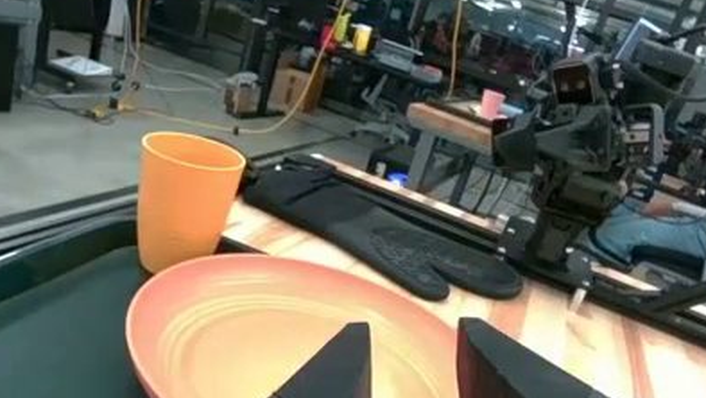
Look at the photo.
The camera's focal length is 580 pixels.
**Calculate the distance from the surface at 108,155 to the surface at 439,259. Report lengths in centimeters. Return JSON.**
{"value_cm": 280}

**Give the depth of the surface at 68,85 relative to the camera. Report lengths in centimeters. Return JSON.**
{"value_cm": 388}

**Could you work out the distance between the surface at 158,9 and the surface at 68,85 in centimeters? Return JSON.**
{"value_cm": 135}

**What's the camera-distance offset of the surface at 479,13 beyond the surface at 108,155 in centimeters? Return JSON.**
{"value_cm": 75}

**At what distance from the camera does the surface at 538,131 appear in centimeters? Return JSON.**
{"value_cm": 58}

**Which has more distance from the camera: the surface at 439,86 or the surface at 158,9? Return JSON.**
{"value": "surface at 158,9"}

